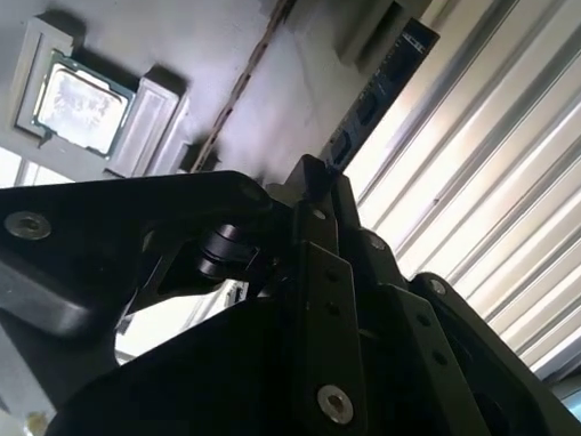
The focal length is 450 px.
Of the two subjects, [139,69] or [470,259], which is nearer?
[139,69]

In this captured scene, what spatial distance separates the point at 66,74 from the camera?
0.188m

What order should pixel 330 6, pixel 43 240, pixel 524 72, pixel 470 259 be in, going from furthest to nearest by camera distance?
pixel 470 259
pixel 524 72
pixel 330 6
pixel 43 240

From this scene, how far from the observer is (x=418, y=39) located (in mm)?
124

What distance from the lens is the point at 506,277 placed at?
264 mm

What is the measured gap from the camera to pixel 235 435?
62 mm

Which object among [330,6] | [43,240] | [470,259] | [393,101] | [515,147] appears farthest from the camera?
[470,259]

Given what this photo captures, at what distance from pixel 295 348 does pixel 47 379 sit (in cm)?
3.5

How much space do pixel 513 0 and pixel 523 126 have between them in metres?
0.059

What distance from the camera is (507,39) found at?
0.632 ft

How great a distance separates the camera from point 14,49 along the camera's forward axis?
0.635 ft

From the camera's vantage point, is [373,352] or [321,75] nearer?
[373,352]

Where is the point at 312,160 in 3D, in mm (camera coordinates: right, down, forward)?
(7, -19, 147)

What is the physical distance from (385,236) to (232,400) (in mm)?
194

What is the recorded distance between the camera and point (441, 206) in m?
0.239

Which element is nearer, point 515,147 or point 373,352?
point 373,352

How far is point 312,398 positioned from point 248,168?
166mm

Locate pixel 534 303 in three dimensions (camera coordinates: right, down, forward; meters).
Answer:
(0.150, 0.052, 0.274)

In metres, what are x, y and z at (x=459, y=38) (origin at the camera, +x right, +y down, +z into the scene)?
(0.074, -0.079, 0.193)

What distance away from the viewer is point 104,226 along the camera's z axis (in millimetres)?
81

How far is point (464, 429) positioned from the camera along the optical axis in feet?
0.220

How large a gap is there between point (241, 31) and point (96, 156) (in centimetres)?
9.0

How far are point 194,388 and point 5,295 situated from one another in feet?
0.103
